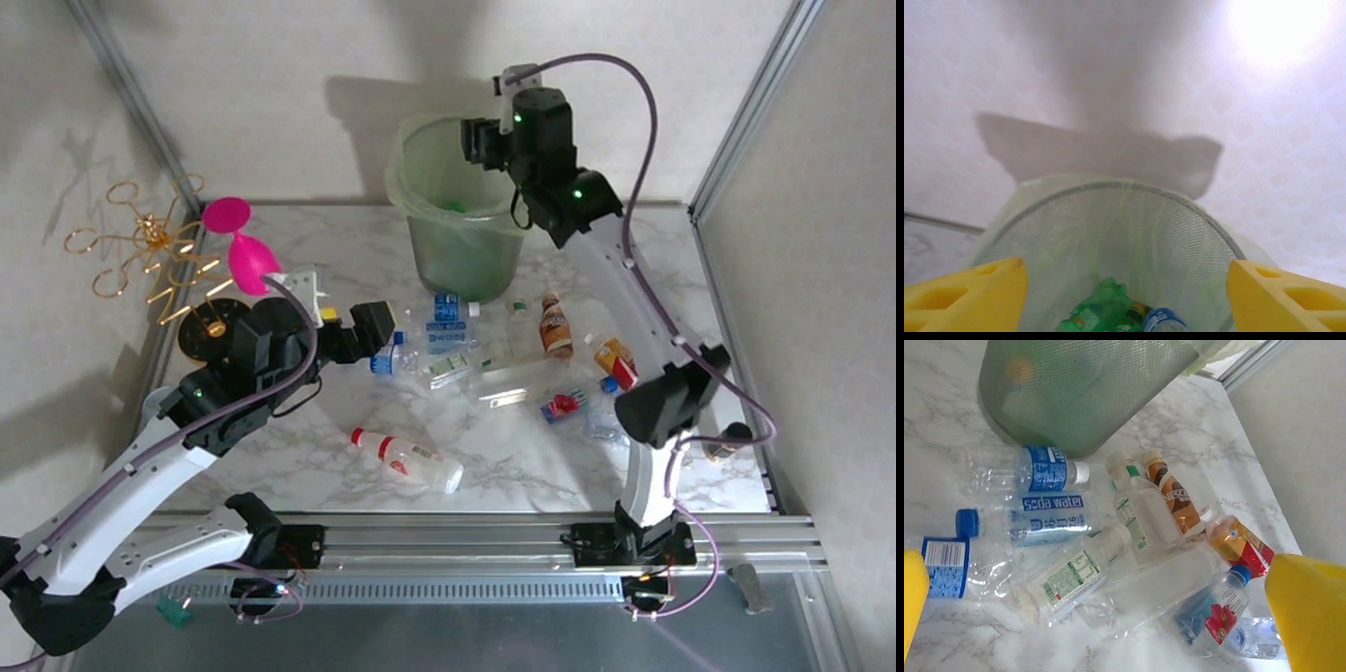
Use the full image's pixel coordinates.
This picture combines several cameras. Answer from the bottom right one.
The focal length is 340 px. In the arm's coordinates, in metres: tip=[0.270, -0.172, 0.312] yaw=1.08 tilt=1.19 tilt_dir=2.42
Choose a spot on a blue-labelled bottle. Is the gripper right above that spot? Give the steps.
Blue-labelled bottle: pixel (951, 565)
Where the gripper would land: (933, 655)
Gap right in the picture ≈ -0.011 m (measured parallel to the ground, though from here the point appears right of the landing spot)
Gap up in the picture ≈ 0.067 m
Picture right, in the arm's axes = (cos(yaw), sin(yaw)) = (cos(1.08), sin(1.08)) = (0.471, 0.882)
Picture up, in the arm's axes = (-sin(yaw), cos(yaw)) = (-0.882, 0.471)
Move = gap right × picture right + gap up × picture up = -0.011 × (0.471, 0.882) + 0.067 × (-0.882, 0.471) = (-0.064, 0.022) m
Goal = tip + move = (0.270, -0.172) + (-0.064, 0.022) = (0.206, -0.150) m
Length of the move = √((-0.064)² + 0.022²) = 0.068 m
Lined up (within 0.02 m)? 0.068 ≥ 0.02, so no
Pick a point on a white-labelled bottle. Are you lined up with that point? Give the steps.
White-labelled bottle: pixel (1068, 577)
Where the gripper would land: (933, 655)
Gap right in the picture ≈ 0.104 m
Gap up in the picture ≈ 0.073 m
Picture right, in the arm's axes = (cos(yaw), sin(yaw)) = (cos(1.08), sin(1.08)) = (0.471, 0.882)
Picture up, in the arm's axes = (-sin(yaw), cos(yaw)) = (-0.882, 0.471)
Move = gap right × picture right + gap up × picture up = 0.104 × (0.471, 0.882) + 0.073 × (-0.882, 0.471) = (-0.015, 0.126) m
Goal = tip + move = (0.270, -0.172) + (-0.015, 0.126) = (0.255, -0.046) m
Length of the move = √((-0.015)² + 0.126²) = 0.127 m
Lined up (within 0.02 m)? 0.127 ≥ 0.02, so no
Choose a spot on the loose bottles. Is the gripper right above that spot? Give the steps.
Loose bottles: pixel (1077, 543)
Where the gripper would land: (933, 655)
Gap right in the picture ≈ 0.116 m
Gap up in the picture ≈ 0.115 m
Picture right, in the arm's axes = (cos(yaw), sin(yaw)) = (cos(1.08), sin(1.08)) = (0.471, 0.882)
Picture up, in the arm's axes = (-sin(yaw), cos(yaw)) = (-0.882, 0.471)
Move = gap right × picture right + gap up × picture up = 0.116 × (0.471, 0.882) + 0.115 × (-0.882, 0.471) = (-0.047, 0.156) m
Goal = tip + move = (0.270, -0.172) + (-0.047, 0.156) = (0.223, -0.016) m
Length of the move = √((-0.047)² + 0.156²) = 0.163 m
Lined up (within 0.02 m)? 0.163 ≥ 0.02, so no
